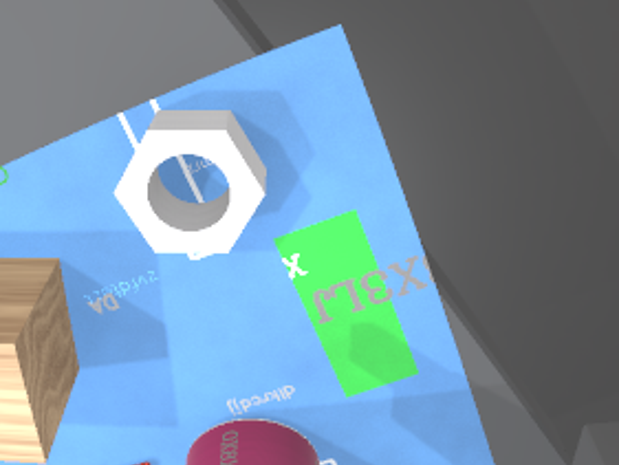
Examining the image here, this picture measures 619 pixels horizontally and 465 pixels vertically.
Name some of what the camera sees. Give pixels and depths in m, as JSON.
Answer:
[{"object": "nut", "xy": [177, 214], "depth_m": 0.221}]

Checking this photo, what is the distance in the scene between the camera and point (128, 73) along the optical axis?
213 millimetres

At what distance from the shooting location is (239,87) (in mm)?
216

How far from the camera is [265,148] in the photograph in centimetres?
22.5

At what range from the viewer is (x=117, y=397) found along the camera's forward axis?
0.874 feet

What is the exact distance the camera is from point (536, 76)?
1140 mm

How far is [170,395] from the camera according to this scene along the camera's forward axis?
0.874 ft

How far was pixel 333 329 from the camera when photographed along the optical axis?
0.839ft
